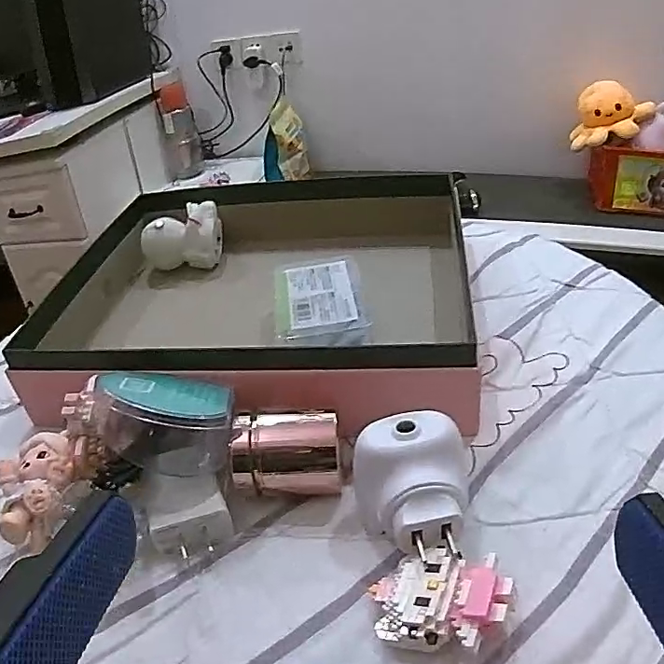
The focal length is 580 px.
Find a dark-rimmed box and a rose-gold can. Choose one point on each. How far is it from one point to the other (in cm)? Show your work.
Dark-rimmed box: at (115, 312), depth ≈ 42.1 cm
Rose-gold can: at (281, 451), depth ≈ 25.8 cm
Difference across the image ≈ 17.5 cm
Depth difference = 42.1 - 25.8 = 16.3 cm
Straight-line distance = √(difference across the image² + depth difference²) = √(17.5² + 16.3²) = 23.9 cm
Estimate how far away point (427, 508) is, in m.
0.222
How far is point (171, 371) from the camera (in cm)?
28.8
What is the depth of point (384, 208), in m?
0.470
